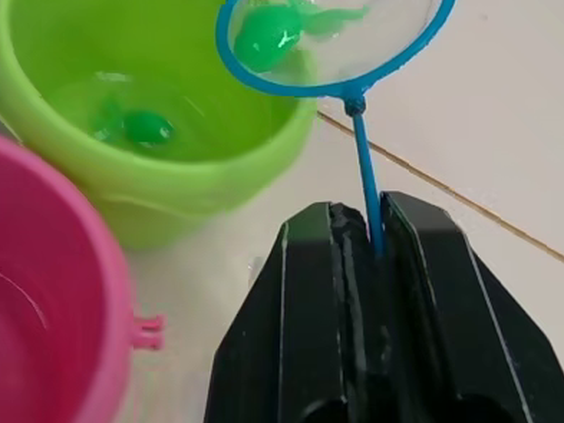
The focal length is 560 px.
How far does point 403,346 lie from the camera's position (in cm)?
6.7

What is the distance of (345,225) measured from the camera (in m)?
0.08

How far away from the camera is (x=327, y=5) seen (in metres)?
0.18

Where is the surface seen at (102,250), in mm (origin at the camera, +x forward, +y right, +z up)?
(153, -47, -10)

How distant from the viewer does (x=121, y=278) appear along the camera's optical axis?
15.2 centimetres

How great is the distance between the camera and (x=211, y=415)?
0.06 meters

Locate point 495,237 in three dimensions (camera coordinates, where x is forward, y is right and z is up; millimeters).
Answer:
(320, 123, -15)

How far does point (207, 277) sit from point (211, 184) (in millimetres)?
71

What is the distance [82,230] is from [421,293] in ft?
0.38

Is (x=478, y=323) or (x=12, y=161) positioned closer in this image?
(x=478, y=323)

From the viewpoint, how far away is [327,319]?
0.06 m

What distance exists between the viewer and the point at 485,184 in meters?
0.34

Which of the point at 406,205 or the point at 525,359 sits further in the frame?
the point at 406,205

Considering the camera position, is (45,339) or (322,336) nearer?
(322,336)

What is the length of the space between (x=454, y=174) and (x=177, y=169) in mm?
208

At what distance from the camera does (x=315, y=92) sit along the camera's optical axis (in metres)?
0.16

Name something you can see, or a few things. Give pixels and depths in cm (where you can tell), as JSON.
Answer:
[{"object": "round lime green plastic bucket", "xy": [46, 9]}, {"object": "small round net", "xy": [339, 6]}, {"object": "round pink plastic bucket", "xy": [75, 253], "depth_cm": 16.4}]
